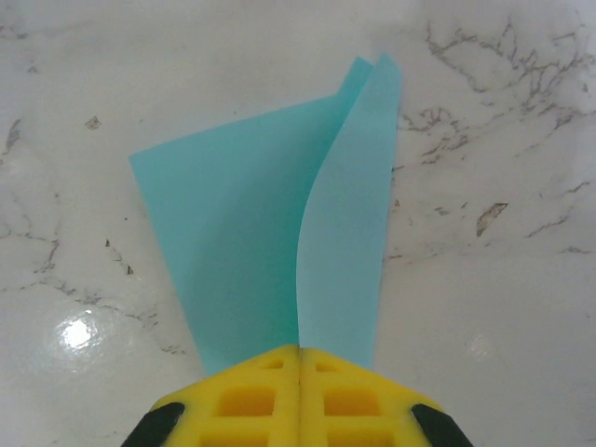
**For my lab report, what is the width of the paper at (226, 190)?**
Approximately 71 millimeters

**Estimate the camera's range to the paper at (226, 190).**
Approximately 111 millimeters

